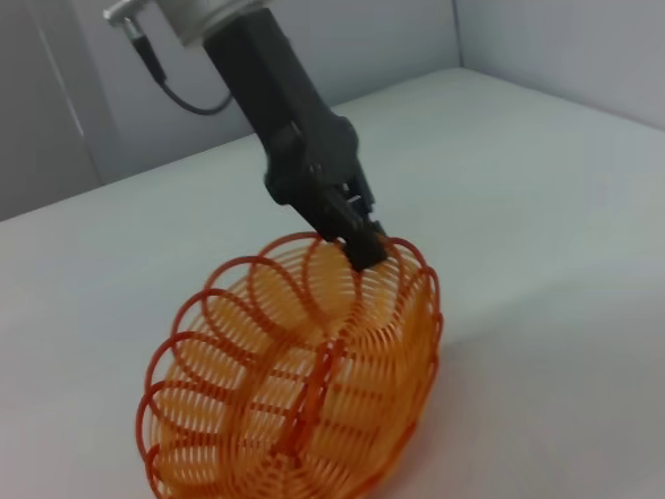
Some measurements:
* **distant one of the tipped basket at column 293, row 407, the spot at column 4, row 293:** the spot at column 4, row 293
* **distant one of the spot at column 628, row 218, the spot at column 610, row 425:** the spot at column 628, row 218
* **distant one of the spot at column 652, row 325, the spot at column 370, row 58:** the spot at column 370, row 58
* **measured distance the tipped basket at column 293, row 407 to the spot at column 610, row 425:** 15.7 cm
